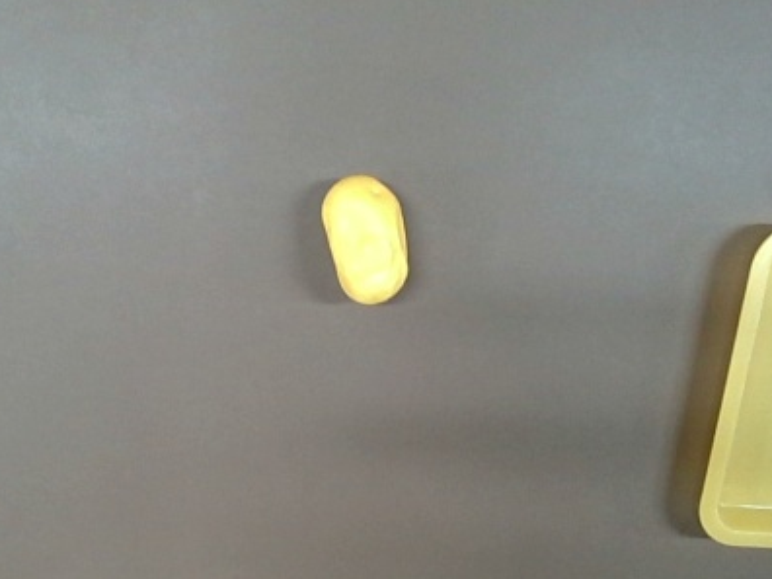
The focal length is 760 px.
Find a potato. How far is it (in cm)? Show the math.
Position in the image: (365, 240)
Edges: (352, 176), (384, 303)
Apparent span = sqrt((384 - 352)**2 + (303 - 176)**2) = 131 px
True span ~ 9.4 cm
Depth = focal length * true span / apparent span = 760 * 9.4 / 131 = 54.5 cm
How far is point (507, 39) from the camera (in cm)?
54.4
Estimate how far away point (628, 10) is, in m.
0.535
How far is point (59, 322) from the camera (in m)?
0.613
